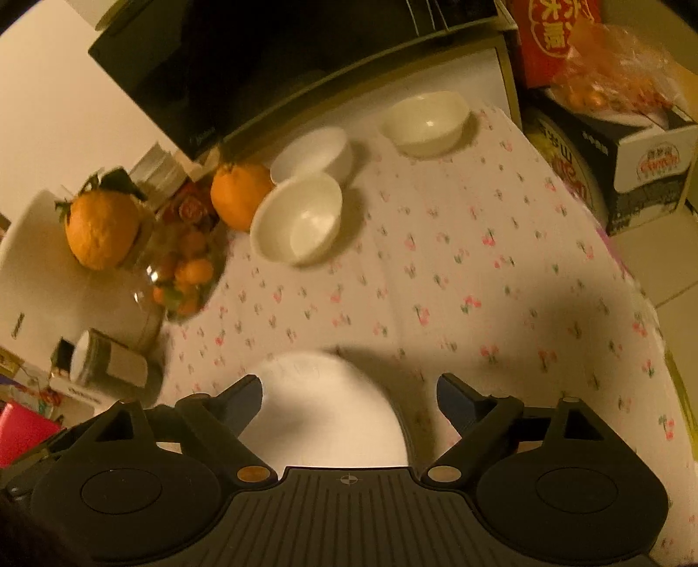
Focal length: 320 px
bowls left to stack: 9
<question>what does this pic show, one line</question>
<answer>An open black gripper over a flower-print tablecloth with pale bowls, a round white dish and some oranges around it.</answer>
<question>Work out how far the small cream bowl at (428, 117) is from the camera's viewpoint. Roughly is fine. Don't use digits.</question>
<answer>Thirty-six centimetres</answer>
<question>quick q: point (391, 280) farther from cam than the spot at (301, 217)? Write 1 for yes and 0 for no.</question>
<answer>0</answer>
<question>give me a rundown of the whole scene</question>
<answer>A black two-finger gripper is open over a table covered in a pale cloth with small red flowers. A round white dish sits near the gripper, with three small pale bowls further back and oranges off to the left. A large dark glossy panel is behind the table, and boxes with a clear plastic bag on top are at the upper right.</answer>
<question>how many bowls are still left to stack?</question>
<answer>There are 9 bowls left to stack.</answer>
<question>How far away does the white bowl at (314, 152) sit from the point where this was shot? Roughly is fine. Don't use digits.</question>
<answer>Forty-one centimetres</answer>
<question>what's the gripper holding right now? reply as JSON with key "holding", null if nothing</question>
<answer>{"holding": null}</answer>
